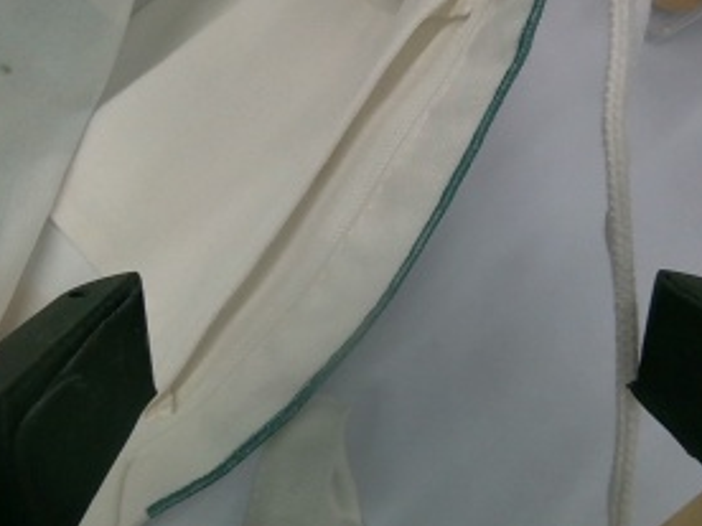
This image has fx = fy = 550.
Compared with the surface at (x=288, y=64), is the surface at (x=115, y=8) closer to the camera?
Yes.
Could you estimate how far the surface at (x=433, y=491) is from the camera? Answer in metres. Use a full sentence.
In this image, the depth of the surface at (x=433, y=491) is roughly 0.225 meters.
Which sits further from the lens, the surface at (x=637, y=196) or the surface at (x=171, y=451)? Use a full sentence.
Comparing the surface at (x=637, y=196) and the surface at (x=171, y=451), the more distant object is the surface at (x=637, y=196).
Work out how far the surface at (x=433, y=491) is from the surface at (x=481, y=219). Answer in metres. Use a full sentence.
The Euclidean distance from the surface at (x=433, y=491) to the surface at (x=481, y=219) measures 0.113 meters.
